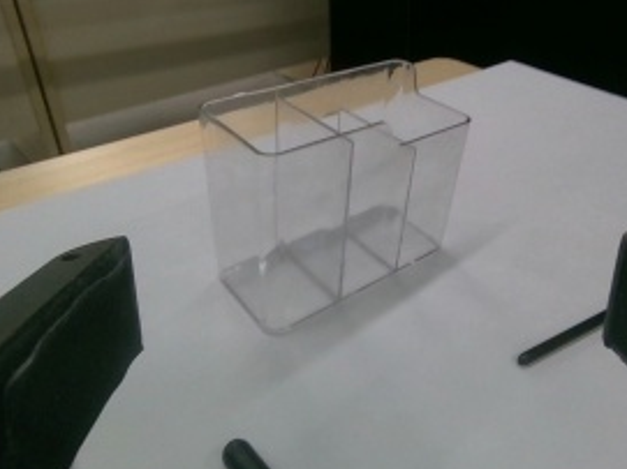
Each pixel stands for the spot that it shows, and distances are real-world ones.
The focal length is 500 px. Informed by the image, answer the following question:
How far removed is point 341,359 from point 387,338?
0.088 feet

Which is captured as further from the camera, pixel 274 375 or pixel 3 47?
pixel 3 47

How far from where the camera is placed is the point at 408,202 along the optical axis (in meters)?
0.257

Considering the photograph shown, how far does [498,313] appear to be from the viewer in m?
0.266

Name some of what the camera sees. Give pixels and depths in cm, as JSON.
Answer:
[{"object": "organizer", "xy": [341, 192], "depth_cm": 22.2}]

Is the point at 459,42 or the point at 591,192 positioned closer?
the point at 591,192

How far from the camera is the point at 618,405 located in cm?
22.2

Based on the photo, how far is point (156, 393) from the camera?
0.727 ft

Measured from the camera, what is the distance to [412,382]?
0.752 ft

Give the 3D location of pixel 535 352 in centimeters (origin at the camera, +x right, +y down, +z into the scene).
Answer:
(10.7, 5.7, 24.0)

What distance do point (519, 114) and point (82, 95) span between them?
1.251m

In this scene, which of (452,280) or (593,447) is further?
(452,280)

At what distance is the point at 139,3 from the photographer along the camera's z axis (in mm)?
1344

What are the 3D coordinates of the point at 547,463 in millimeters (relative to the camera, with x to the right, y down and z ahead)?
(93, 91, 200)

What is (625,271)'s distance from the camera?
8.2 cm

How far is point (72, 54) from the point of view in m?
1.304

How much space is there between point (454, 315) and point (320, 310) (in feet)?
0.232

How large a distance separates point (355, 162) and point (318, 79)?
0.211ft
